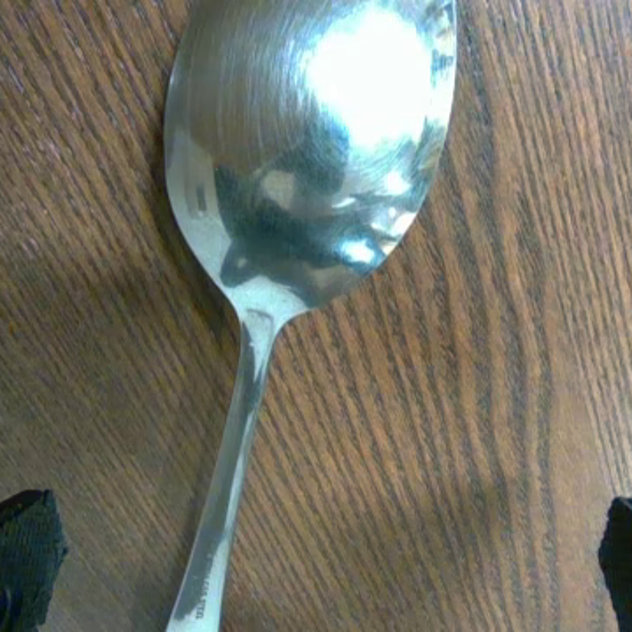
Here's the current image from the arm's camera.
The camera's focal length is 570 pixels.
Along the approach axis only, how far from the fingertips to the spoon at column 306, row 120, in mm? 18
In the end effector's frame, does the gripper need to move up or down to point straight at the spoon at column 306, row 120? up
